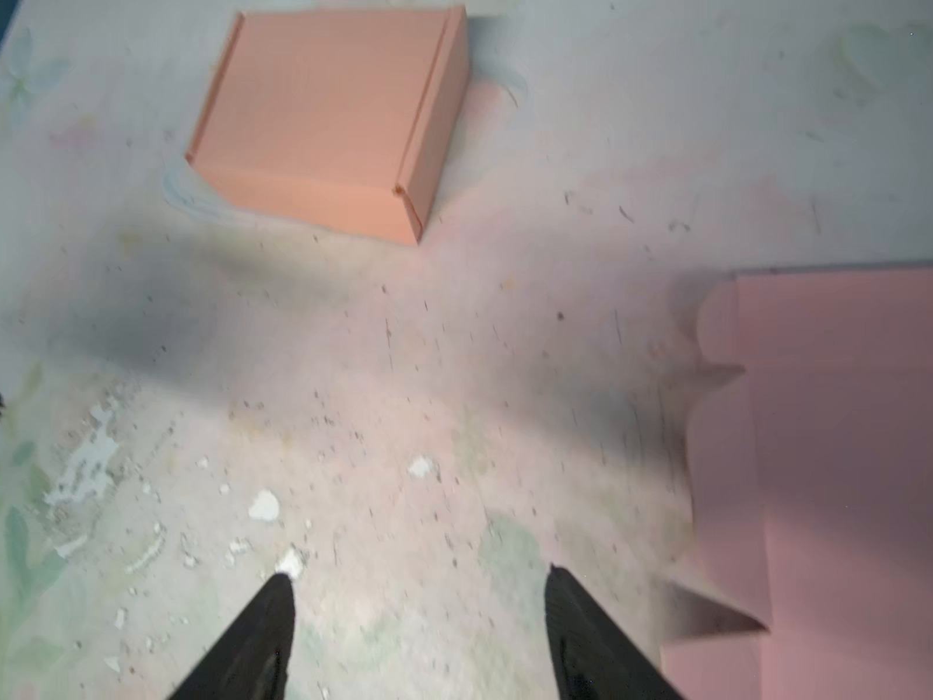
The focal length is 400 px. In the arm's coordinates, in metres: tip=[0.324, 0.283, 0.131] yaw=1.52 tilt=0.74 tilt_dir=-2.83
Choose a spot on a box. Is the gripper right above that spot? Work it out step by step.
Box: pixel (332, 105)
Going straight down, the gripper lands at: (479, 521)
Gap right in the image ≈ -0.069 m
Gap up in the image ≈ 0.214 m
Image right, in the arm's axes = (cos(yaw), sin(yaw)) = (cos(1.52), sin(1.52)) = (0.051, 0.999)
Image up, in the arm's axes = (-sin(yaw), cos(yaw)) = (-0.999, 0.051)
Move = gap right * image right + gap up * image up = -0.069 * (0.051, 0.999) + 0.214 * (-0.999, 0.051) = (-0.217, -0.058) m
Goal = tip + move = (0.324, 0.283) + (-0.217, -0.058) = (0.107, 0.225) m
Length of the move = sqrt((-0.217)^2 + (-0.058)^2) = 0.225 m
Lined up (within 0.02 m)? 0.225 >= 0.02, so no
